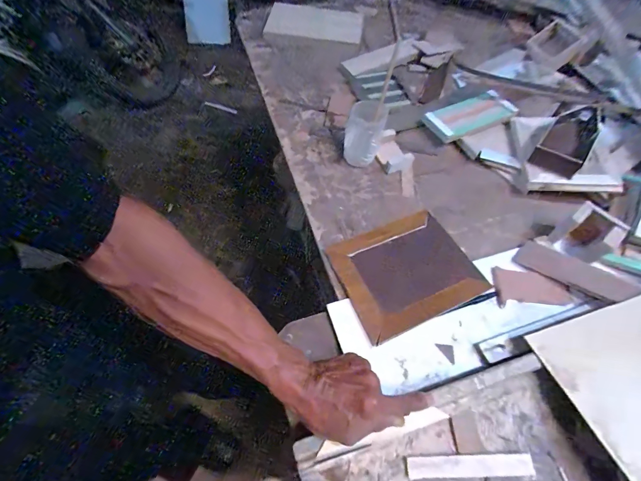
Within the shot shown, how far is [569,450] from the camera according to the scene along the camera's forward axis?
362mm

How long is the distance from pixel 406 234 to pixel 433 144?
0.719ft

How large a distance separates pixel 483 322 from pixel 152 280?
0.415m

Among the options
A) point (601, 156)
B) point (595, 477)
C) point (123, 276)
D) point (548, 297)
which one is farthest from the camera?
point (601, 156)

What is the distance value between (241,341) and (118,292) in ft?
0.364

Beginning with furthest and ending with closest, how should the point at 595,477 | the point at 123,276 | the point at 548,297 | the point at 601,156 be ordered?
the point at 601,156, the point at 548,297, the point at 595,477, the point at 123,276

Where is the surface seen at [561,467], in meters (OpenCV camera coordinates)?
(0.266, 0.251, 0.353)

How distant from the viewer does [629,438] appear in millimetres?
340

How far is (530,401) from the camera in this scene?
1.266 feet

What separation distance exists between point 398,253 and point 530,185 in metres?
0.279

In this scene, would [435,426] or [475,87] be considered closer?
[435,426]

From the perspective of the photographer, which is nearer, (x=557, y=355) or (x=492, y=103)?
(x=557, y=355)

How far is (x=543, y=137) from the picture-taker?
1.905 ft

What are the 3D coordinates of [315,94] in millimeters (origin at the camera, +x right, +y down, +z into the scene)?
(-10, -303, 664)

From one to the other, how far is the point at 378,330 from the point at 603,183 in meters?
0.449

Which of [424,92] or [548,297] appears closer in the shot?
[548,297]

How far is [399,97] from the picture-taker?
2.218 feet

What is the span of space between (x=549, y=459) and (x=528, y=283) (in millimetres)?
220

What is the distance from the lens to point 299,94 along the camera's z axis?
2.205 feet

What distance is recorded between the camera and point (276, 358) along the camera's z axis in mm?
315

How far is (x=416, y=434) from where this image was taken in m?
0.364

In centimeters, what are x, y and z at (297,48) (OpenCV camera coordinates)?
(-5.6, -46.4, 77.5)

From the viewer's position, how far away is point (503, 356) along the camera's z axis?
41.0 cm
